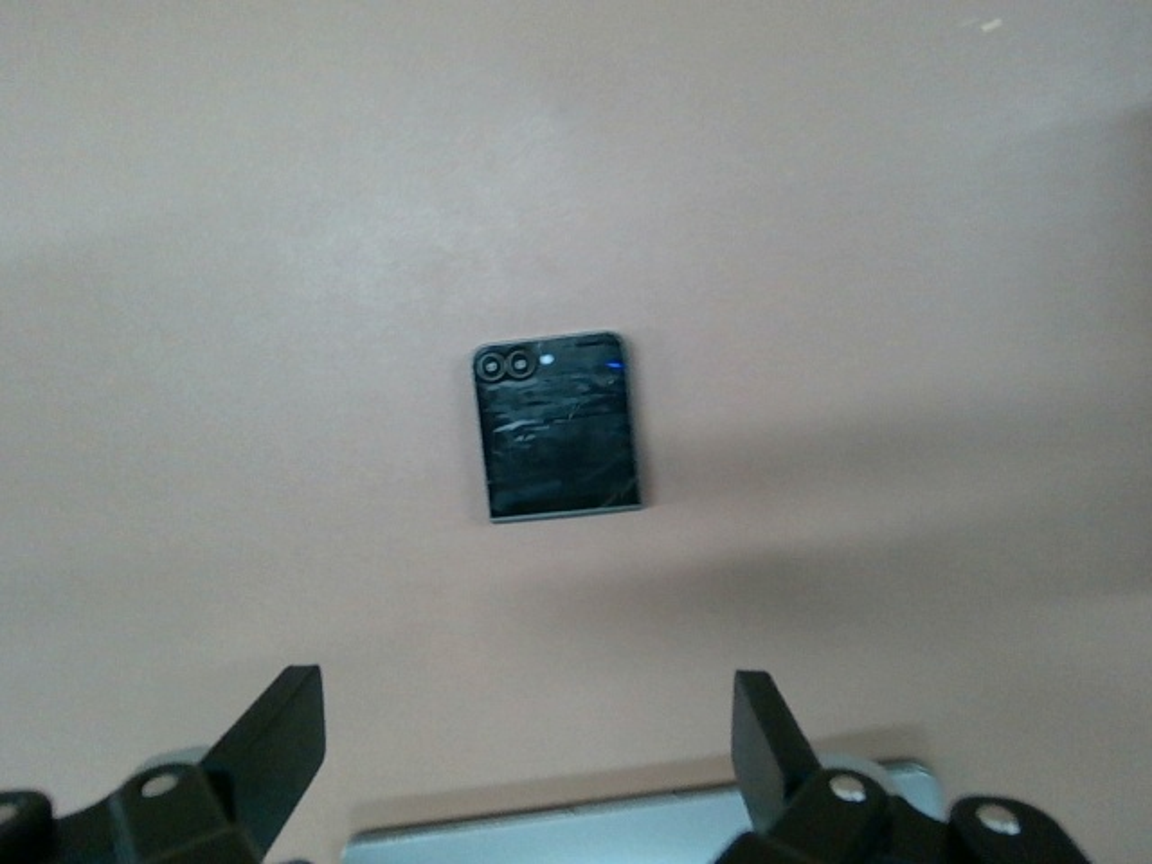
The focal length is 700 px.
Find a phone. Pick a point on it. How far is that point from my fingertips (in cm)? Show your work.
Where the fingertips would meet: at (534, 688), depth: about 16.4 cm
Phone: at (553, 405), depth: about 32.0 cm
Forward = object depth - fingertip depth = 32.0 - 16.4 = 15.6 cm
Right of the fingertips: about -0.2 cm
Down from the fingertips: about -7.3 cm
Distance = sqrt(forward^2 + right^2 + down^2) = sqrt(15.6^2 + (-0.2)^2 + (-7.3)^2) = 17.2 cm
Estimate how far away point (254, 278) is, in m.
0.333
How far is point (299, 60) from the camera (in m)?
0.319
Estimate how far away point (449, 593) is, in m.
0.347
